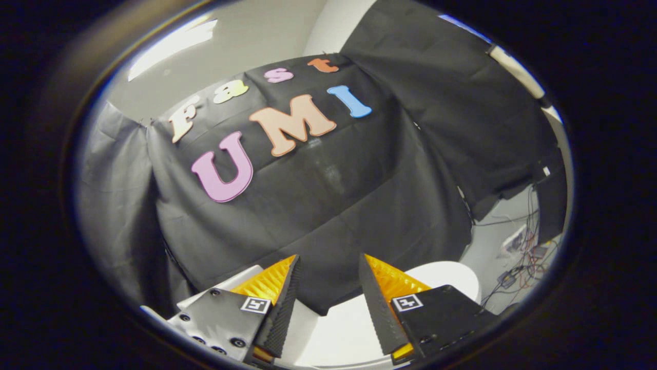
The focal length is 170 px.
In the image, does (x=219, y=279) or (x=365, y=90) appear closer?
(x=219, y=279)

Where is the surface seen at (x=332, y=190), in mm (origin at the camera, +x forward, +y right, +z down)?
(692, 1, -7)

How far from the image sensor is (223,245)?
1.863 ft

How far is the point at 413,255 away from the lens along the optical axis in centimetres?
66.9

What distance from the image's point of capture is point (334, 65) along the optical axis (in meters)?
0.873

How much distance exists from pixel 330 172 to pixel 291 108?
420 millimetres

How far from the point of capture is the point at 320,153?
708 millimetres

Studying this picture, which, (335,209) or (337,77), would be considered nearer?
(335,209)

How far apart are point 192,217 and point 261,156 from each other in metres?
0.472

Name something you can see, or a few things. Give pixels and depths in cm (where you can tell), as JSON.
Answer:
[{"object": "black cloth wall", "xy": [328, 205], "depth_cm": 67.7}, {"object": "white toilet lid", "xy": [341, 328]}]

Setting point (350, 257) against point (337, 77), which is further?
point (337, 77)

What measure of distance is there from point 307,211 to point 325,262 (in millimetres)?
243

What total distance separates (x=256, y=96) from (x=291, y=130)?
13.91 inches

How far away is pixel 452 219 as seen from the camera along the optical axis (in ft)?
2.411

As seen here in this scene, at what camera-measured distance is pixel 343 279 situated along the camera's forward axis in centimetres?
59.8

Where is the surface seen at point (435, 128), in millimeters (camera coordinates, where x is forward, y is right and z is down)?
(817, 623, -440)

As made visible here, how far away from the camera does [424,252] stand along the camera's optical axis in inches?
26.68

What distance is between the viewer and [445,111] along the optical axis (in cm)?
72.9
